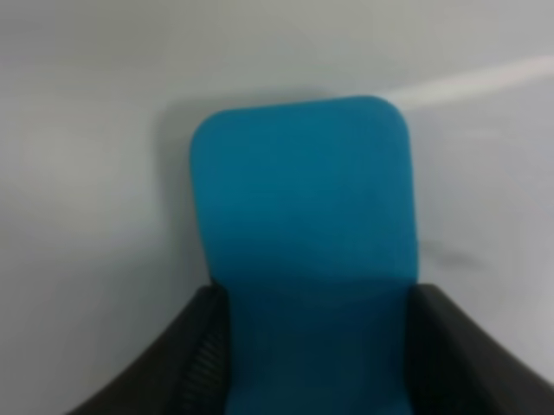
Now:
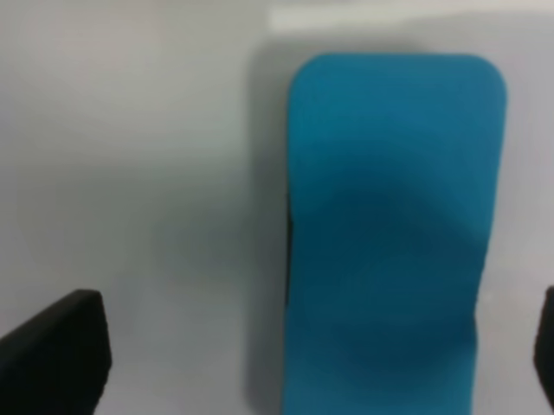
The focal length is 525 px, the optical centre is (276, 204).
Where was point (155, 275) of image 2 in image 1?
out of view
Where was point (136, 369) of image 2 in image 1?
out of view
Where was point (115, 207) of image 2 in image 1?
out of view
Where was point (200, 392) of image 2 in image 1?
out of view
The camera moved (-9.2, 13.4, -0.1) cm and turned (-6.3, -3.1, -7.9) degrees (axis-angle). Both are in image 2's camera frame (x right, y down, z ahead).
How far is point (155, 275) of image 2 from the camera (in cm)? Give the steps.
Match in image 1: out of view, so can't triangulate
Estimated depth ≈ 13.7 cm
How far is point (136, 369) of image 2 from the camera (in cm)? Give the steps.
Match in image 1: out of view, so can't triangulate
Estimated depth ≈ 14.1 cm
